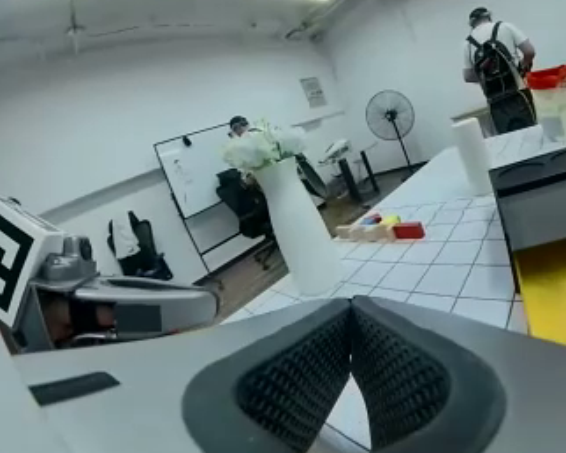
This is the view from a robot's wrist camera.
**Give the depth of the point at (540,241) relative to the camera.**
~0.19 metres.

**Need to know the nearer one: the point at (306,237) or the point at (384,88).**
The point at (306,237).

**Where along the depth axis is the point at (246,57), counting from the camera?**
~3.53 metres.

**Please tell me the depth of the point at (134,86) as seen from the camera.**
~2.83 metres.

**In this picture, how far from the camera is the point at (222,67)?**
~3.35 metres.

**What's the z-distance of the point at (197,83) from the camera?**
~3.20 metres.

